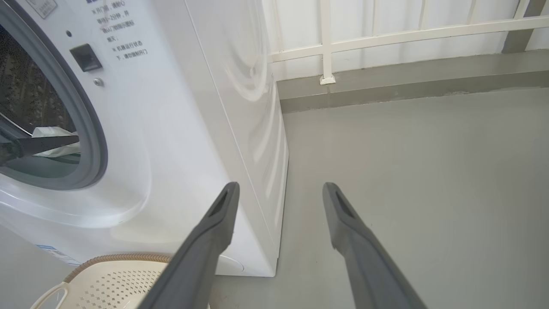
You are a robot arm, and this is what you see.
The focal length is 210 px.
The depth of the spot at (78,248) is 47.0 cm.
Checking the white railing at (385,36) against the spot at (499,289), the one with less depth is the spot at (499,289).
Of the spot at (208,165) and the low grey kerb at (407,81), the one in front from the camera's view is the spot at (208,165).
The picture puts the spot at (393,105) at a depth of 91.6 cm.
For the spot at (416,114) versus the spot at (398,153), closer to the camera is the spot at (398,153).
